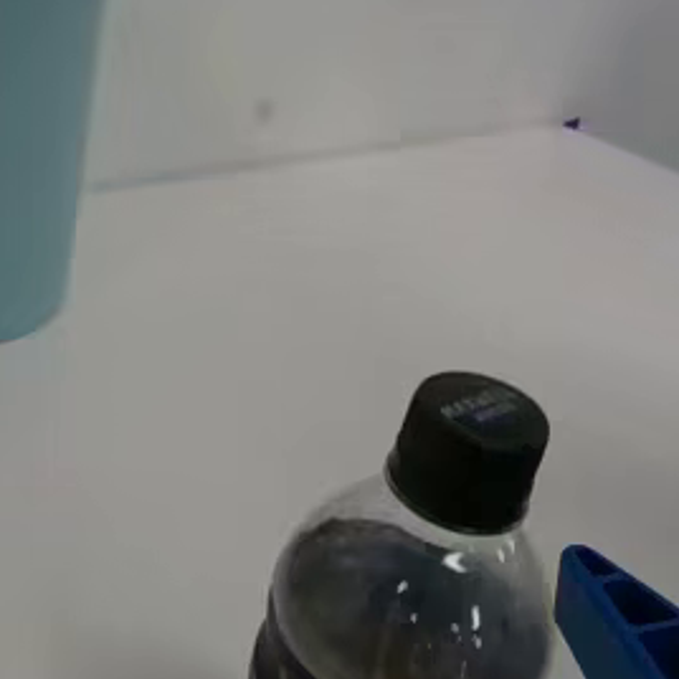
Would you mind estimating how wide the black cap is? I need it in inches. Roughly is fine. Reply in plain English.

Just about 1 inch.

